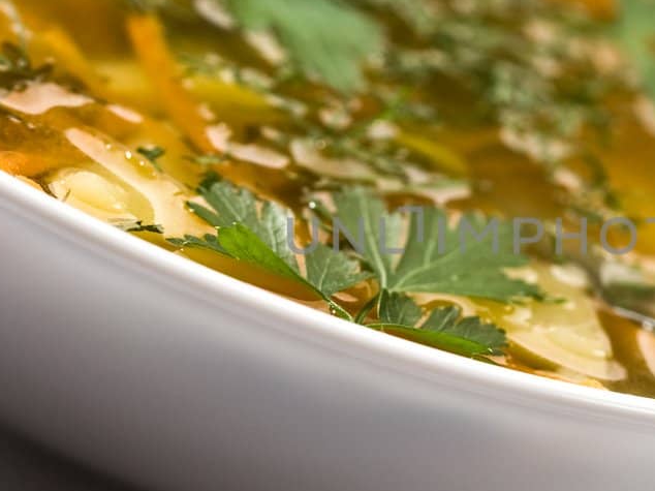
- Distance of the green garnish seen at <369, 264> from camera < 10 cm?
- no
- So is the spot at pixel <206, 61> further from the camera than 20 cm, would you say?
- yes
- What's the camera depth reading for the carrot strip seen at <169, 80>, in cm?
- Along the camera's viewing axis, the carrot strip seen at <169, 80> is 30.7 cm out.
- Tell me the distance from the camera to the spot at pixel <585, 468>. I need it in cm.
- The spot at pixel <585, 468> lies at roughly 26.3 cm from the camera.
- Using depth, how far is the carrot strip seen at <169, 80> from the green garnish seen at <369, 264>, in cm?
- The distance separating the carrot strip seen at <169, 80> and the green garnish seen at <369, 264> is roughly 4.5 cm.
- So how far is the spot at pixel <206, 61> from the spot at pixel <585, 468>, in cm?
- The distance from the spot at pixel <206, 61> to the spot at pixel <585, 468> is 8.4 cm.
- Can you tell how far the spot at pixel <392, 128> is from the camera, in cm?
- The spot at pixel <392, 128> sits 32.0 cm from the camera.
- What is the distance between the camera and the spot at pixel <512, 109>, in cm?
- The spot at pixel <512, 109> lies at roughly 33.9 cm from the camera.
